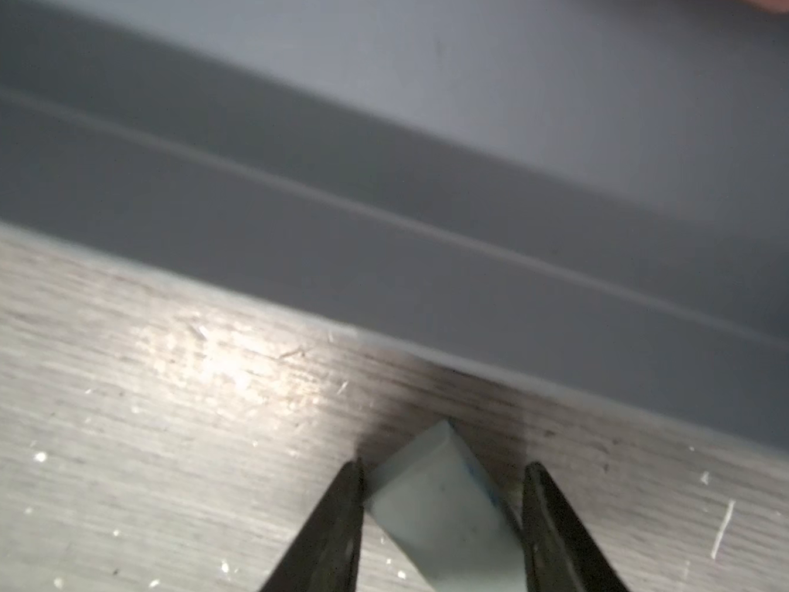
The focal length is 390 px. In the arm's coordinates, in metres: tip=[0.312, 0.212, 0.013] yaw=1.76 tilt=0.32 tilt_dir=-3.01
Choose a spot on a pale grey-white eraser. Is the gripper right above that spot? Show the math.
Pale grey-white eraser: pixel (437, 505)
Going straight down, the gripper lands at: (455, 479)
Error right in the picture ≈ -0.004 m
Error up in the picture ≈ 0.002 m
Picture right, in the arm's axes = (cos(yaw), sin(yaw)) = (cos(1.76), sin(1.76)) = (-0.188, 0.982)
Picture up, in the arm's axes = (-sin(yaw), cos(yaw)) = (-0.982, -0.188)
Move = error right × picture right + error up × picture up = -0.004 × (-0.188, 0.982) + 0.002 × (-0.982, -0.188) = (-0.001, -0.004) m
Target = tip + move = (0.312, 0.212) + (-0.001, -0.004) = (0.311, 0.208) m
Length of the move = √((-0.001)² + (-0.004)²) = 0.004 m
Lined up (within 0.02 m)? 0.004 < 0.02, so yes
